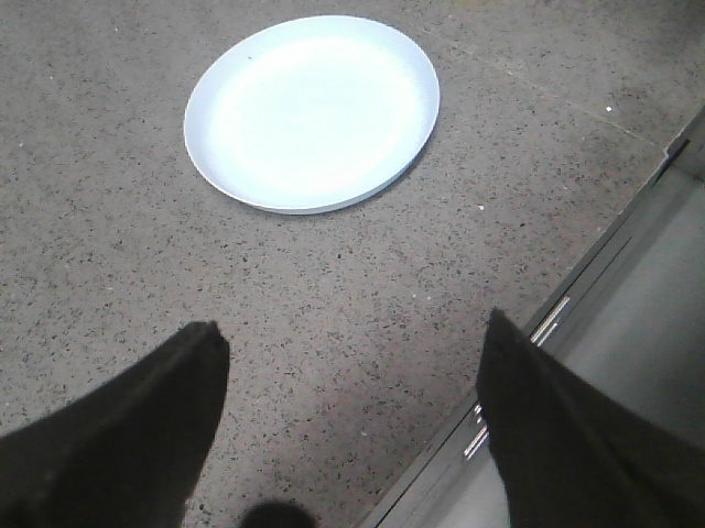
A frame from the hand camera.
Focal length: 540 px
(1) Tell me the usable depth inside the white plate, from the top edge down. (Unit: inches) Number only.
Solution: 0.7
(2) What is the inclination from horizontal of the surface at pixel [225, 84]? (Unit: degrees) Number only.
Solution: 38
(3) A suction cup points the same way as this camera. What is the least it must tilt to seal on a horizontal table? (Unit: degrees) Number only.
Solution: 29
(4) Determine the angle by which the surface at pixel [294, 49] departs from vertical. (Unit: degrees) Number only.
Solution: 57
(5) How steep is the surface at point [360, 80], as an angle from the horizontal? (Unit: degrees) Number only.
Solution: 2
